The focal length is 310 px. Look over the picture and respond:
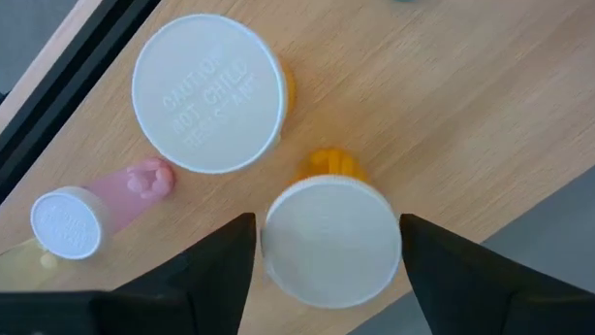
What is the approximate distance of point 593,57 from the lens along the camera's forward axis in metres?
0.136

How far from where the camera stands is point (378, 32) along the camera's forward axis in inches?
5.53

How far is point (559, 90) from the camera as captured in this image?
0.461 ft

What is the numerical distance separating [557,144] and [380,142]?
3.28 inches

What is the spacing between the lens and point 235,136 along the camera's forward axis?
0.298ft

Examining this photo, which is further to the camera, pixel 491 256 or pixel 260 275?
pixel 260 275

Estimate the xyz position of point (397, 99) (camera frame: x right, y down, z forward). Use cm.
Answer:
(4.7, -3.2, 14.8)

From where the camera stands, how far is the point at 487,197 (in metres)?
0.157

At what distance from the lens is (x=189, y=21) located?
8.4 cm

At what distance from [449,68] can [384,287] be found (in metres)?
0.102

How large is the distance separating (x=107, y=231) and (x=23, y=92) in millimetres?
142

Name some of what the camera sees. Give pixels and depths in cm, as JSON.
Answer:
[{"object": "upright orange bottle", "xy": [328, 238], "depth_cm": 9.7}]

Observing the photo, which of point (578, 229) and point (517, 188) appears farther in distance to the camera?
point (578, 229)

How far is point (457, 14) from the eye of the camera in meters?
0.136

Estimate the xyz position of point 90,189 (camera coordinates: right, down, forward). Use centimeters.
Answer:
(-7.6, 0.8, 11.5)

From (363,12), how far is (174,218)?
0.143m

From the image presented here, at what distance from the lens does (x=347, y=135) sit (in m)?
0.155
